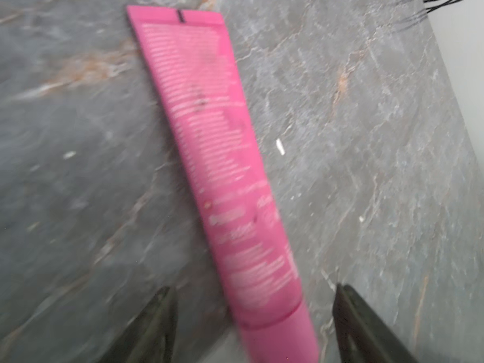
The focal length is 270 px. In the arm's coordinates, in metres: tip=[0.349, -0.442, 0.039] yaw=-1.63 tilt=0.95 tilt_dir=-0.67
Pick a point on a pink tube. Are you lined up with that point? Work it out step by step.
Pink tube: at (217, 158)
Going straight down, the gripper lands at: (237, 291)
Offset right in the picture: about -0.011 m
Offset up in the picture: about 0.046 m
Picture right, in the arm's axes = (cos(yaw), sin(yaw)) = (cos(-1.63), sin(-1.63)) = (-0.059, -0.998)
Picture up, in the arm's axes = (-sin(yaw), cos(yaw)) = (0.998, -0.059)
Move = offset right * picture right + offset up * picture up = -0.011 * (-0.059, -0.998) + 0.046 * (0.998, -0.059) = (0.047, 0.008) m
Target = tip + move = (0.349, -0.442) + (0.047, 0.008) = (0.396, -0.434) m
Distance to move = sqrt(0.047^2 + 0.008^2) = 0.048 m
Lined up (within 0.02 m)? 0.048 >= 0.02, so no
